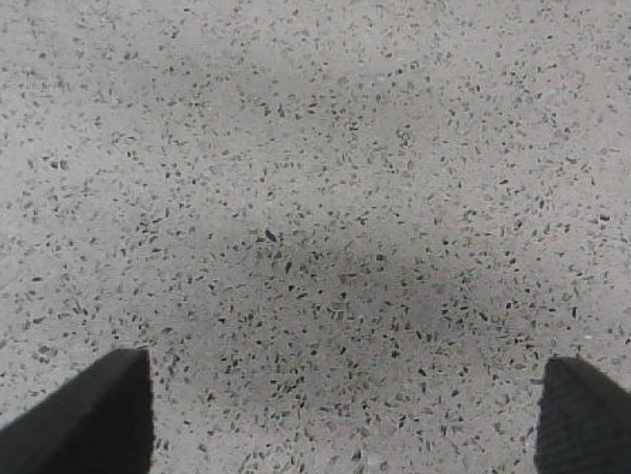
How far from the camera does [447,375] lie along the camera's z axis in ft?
0.75

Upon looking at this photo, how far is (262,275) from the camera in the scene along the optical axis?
0.24m

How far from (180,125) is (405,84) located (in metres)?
0.09

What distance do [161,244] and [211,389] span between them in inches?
2.18

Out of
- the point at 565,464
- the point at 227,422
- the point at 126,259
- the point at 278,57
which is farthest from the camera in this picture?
the point at 278,57

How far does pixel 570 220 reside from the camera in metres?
0.24

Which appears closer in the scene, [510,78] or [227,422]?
[227,422]

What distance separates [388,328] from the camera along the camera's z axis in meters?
0.23

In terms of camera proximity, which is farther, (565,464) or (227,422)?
(227,422)

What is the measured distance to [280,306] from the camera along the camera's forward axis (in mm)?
240

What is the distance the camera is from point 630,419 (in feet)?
0.30

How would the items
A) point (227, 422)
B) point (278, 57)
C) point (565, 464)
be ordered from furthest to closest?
1. point (278, 57)
2. point (227, 422)
3. point (565, 464)

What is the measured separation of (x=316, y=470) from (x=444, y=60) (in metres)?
0.16

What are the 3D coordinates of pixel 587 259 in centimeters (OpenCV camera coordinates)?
(9.5, 0.8, 23.9)

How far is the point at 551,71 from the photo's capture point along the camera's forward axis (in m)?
0.27

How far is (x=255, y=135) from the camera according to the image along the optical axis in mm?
264

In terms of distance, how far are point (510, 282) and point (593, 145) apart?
0.06 m

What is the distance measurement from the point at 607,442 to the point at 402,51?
0.677 ft

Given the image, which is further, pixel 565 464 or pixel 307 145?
pixel 307 145

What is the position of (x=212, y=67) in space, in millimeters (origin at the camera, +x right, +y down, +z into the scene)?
(-40, -66, 275)

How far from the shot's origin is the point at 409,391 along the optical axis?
22.8cm

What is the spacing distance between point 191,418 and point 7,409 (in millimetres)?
60

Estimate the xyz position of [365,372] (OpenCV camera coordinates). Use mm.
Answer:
(17, 45, 231)
